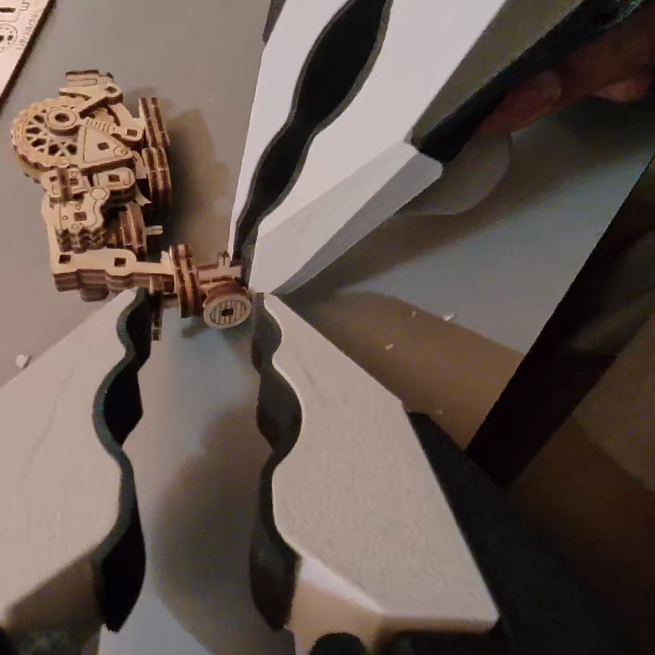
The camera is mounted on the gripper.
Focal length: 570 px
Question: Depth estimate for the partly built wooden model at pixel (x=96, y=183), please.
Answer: 6.1 in.

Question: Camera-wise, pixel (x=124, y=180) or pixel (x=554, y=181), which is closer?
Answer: Pixel (x=124, y=180).

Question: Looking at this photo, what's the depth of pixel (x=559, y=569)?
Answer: 3.0 in.

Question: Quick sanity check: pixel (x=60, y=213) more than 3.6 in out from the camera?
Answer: Yes.

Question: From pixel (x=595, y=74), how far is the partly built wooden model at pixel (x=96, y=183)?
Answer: 4.8 in.

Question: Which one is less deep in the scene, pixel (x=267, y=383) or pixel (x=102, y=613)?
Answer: Pixel (x=102, y=613).

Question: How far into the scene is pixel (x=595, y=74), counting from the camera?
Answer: 5.4 in.

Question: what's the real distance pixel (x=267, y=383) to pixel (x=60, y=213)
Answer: 3.3 in.

